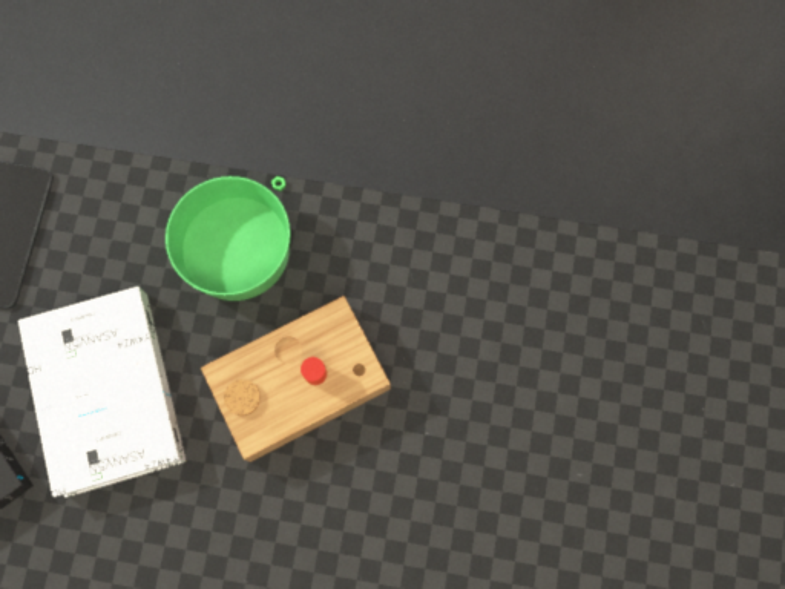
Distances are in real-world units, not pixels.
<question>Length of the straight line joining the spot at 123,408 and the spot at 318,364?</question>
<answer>Approximately 203mm</answer>
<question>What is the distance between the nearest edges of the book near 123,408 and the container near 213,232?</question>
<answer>Approximately 44mm</answer>
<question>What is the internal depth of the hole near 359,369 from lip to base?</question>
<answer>Approximately 11mm</answer>
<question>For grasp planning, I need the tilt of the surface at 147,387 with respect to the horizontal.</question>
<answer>Approximately 0 degrees</answer>
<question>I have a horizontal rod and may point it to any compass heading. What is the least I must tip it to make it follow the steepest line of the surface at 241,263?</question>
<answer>Approximately 0 degrees</answer>
